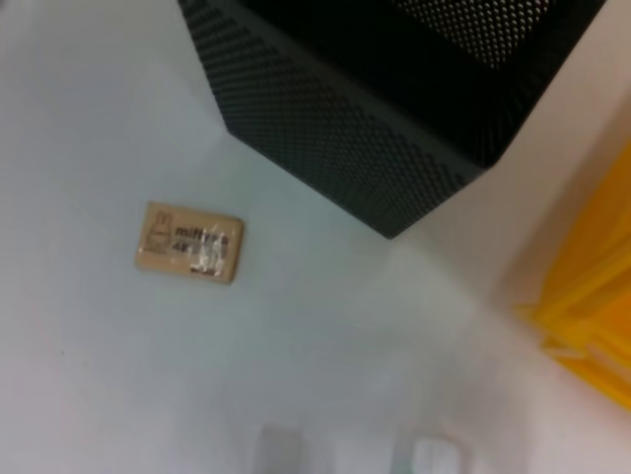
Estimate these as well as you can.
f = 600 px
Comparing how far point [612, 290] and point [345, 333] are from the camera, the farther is point [345, 333].
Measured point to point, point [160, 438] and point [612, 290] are 14.6 centimeters apart.
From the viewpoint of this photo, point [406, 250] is 21.0 centimeters away.
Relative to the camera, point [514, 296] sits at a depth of 21.0 centimeters.
